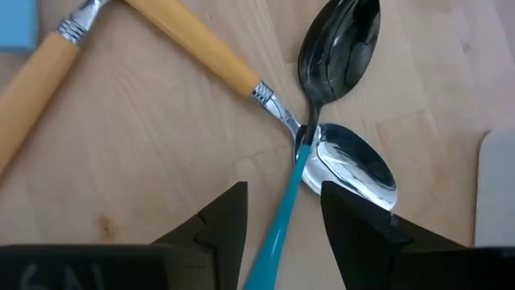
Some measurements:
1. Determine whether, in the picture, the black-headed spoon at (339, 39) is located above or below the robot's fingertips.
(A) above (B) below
A
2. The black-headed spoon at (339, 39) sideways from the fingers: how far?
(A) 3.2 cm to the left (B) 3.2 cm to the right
B
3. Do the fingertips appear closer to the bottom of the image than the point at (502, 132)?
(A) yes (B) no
A
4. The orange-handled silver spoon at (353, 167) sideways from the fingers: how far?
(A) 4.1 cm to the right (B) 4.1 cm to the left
A
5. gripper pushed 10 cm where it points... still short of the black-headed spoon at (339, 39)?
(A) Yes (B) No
B
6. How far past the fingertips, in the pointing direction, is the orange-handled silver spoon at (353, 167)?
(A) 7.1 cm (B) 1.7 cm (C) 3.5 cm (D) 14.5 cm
C
